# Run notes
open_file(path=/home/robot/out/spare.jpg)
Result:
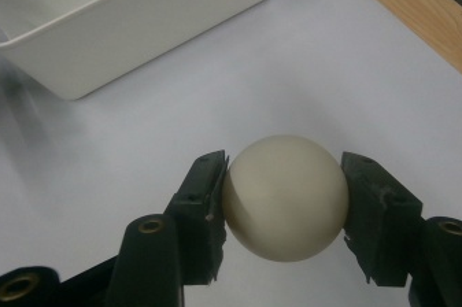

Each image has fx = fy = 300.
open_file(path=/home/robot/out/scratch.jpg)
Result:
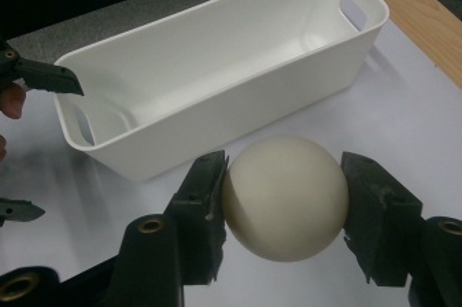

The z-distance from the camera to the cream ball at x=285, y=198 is 8.4 centimeters.
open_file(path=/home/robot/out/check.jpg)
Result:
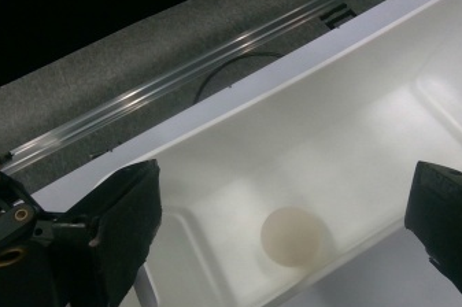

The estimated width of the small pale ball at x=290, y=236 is 4.5 centimeters.
